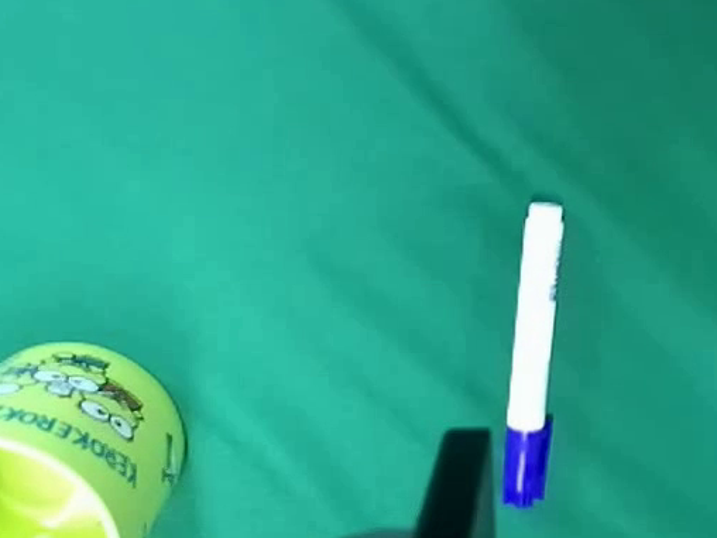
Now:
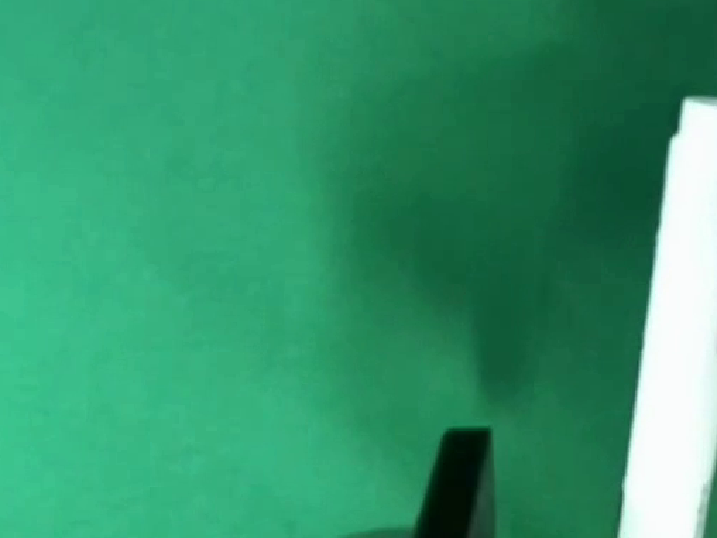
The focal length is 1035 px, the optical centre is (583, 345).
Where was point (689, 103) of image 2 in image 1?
[533, 205]
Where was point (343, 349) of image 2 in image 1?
[394, 306]
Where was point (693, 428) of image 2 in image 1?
[540, 335]
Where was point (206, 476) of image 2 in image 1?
[333, 363]
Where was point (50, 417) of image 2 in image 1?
[269, 336]
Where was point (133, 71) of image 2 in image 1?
[316, 195]
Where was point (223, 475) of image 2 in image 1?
[341, 362]
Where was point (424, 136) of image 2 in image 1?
[429, 218]
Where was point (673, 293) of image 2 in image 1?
[529, 279]
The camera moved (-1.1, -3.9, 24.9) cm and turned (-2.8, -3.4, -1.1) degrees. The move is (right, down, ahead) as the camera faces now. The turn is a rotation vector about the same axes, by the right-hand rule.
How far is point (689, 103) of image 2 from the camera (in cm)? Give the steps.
Same point in image 1: (533, 205)
Lens distortion: small
With the camera's turn undone = (533, 205) rotated by (2.8, 3.4, 1.1) degrees = (598, 153)
Shift in x = 598 - 689 = -91 px
Pixels from centre = 598 - 583 = 15 px
Depth = (focal length · move right - pixels from centre · move ahead) / shift = (1035 · (-1.1) - 15 · 24.9) / (-91) = (-1138.5 - 373.5) / (-91) = -1512 / (-91) = 16.6 cm
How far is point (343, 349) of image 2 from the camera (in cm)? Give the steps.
Same point in image 1: (394, 306)
Lens distortion: small
With the camera's turn undone = (394, 306) rotated by (2.8, 3.4, 1.1) degrees = (458, 253)
Shift in x = 458 - 343 = 115 px
Pixels from centre = 458 - 583 = -125 px
Depth = (focal length · move right - pixels from centre · move ahead) / shift = (1035 · (-1.1) - (-125) · 24.9) / 115 = (-1138.5 - (-3112.5)) / 115 = 1974 / 115 = 17.2 cm
